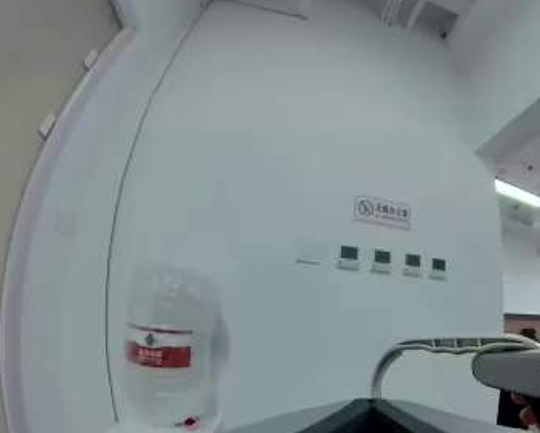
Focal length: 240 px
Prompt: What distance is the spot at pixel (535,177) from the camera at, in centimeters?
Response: 216 centimeters

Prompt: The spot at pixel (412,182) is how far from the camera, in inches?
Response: 39 inches

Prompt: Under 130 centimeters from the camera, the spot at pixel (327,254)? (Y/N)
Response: Y

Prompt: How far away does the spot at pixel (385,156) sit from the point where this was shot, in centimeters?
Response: 104 centimeters

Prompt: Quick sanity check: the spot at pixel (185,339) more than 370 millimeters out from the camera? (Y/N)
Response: Y

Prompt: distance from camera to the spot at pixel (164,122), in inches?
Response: 47 inches

